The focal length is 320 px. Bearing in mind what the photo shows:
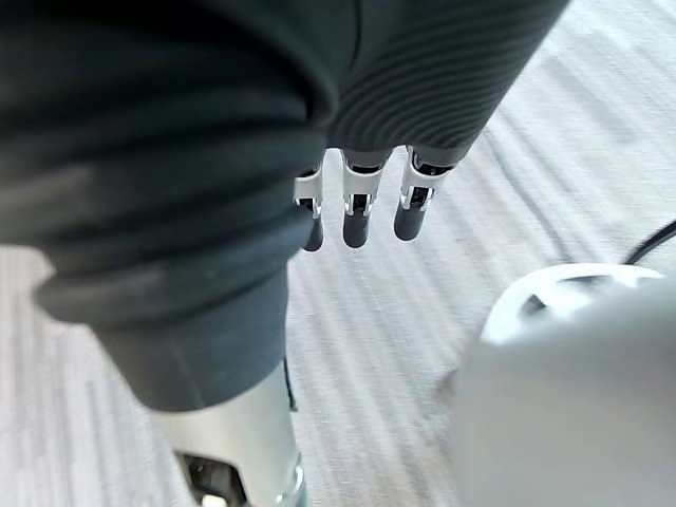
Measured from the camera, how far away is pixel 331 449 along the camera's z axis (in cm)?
56.5

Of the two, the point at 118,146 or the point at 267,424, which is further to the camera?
the point at 267,424

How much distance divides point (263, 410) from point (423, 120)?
0.258ft

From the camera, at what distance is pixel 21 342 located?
96.3 cm

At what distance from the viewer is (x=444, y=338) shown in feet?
1.73

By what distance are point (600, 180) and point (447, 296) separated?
0.931 feet

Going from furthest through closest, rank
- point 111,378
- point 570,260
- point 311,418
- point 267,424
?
point 111,378 > point 311,418 > point 570,260 > point 267,424

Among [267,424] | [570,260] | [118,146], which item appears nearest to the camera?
[118,146]

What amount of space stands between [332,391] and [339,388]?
0.052 ft

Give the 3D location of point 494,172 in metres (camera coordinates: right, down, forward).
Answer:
(0.277, -0.159, 0.539)

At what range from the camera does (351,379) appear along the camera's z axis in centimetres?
57.3

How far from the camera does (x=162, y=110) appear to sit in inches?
1.63

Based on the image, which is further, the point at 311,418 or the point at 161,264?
the point at 311,418

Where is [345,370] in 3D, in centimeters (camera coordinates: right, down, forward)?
(2.8, 18.6, 57.9)

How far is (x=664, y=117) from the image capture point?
461 millimetres

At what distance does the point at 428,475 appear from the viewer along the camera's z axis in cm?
50.0

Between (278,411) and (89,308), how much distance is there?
0.04m

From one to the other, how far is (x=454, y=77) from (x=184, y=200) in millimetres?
61

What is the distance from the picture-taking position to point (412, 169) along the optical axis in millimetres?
135

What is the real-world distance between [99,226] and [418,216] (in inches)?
5.82

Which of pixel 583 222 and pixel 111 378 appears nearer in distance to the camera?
pixel 583 222

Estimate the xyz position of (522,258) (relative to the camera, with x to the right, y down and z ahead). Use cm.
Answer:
(30.1, -1.4, 50.3)

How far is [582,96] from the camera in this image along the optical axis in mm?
507
